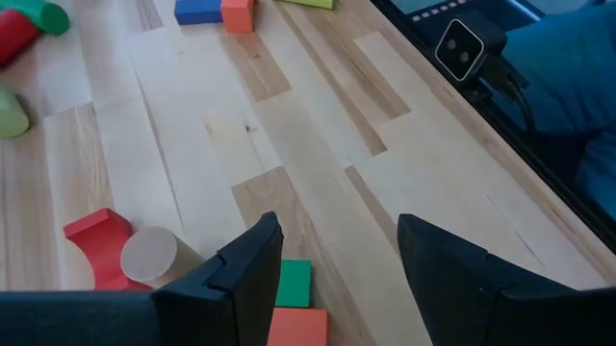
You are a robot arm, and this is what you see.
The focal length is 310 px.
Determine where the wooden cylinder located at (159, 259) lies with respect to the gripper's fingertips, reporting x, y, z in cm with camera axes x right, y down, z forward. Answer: -9.1, 2.5, 5.5
